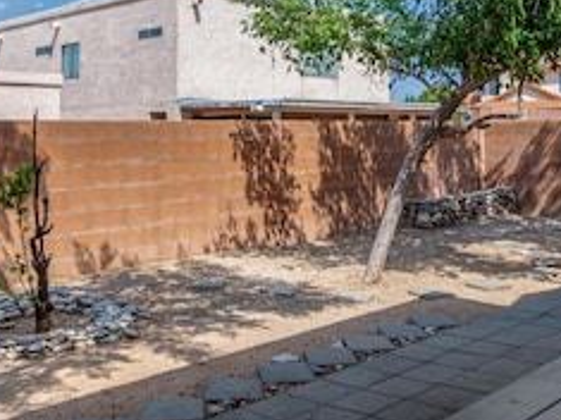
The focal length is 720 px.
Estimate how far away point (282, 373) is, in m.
4.004
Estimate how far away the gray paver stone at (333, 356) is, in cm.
427.3
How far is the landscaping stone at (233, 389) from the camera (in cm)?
374.4
